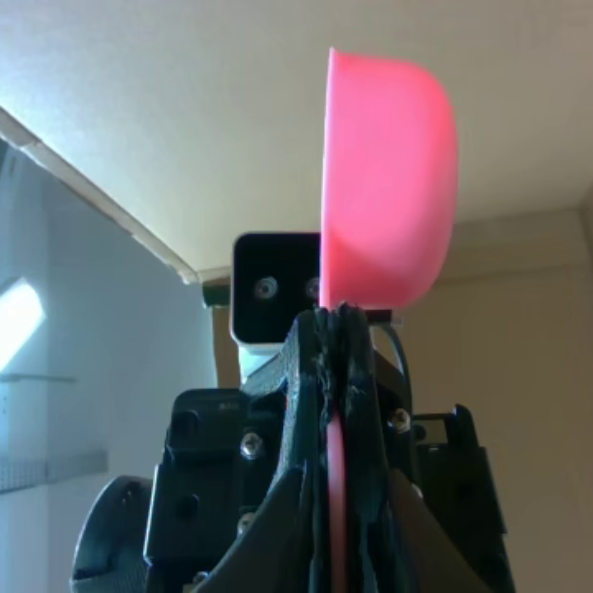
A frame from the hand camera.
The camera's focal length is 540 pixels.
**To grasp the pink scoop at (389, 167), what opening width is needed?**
3.2 centimetres

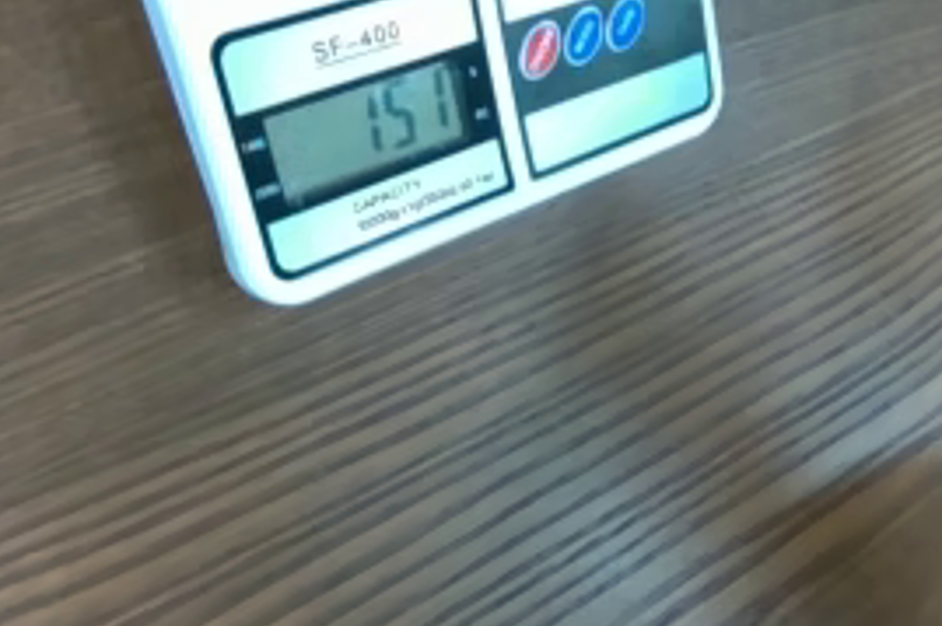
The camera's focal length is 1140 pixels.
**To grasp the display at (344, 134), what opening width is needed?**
2.1 centimetres

